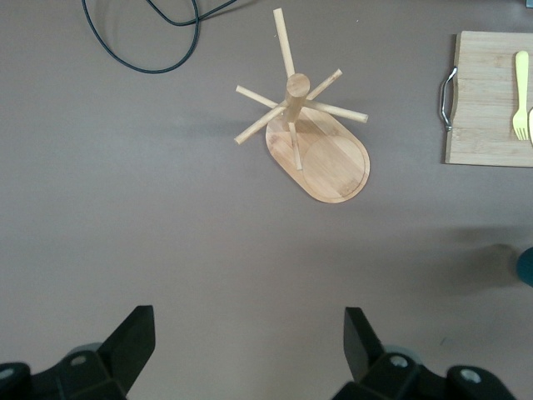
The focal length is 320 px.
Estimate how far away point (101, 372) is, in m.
0.098
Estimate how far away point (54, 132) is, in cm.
62.6
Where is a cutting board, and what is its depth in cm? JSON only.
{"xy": [481, 139], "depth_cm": 60.2}
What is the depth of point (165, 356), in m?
0.665
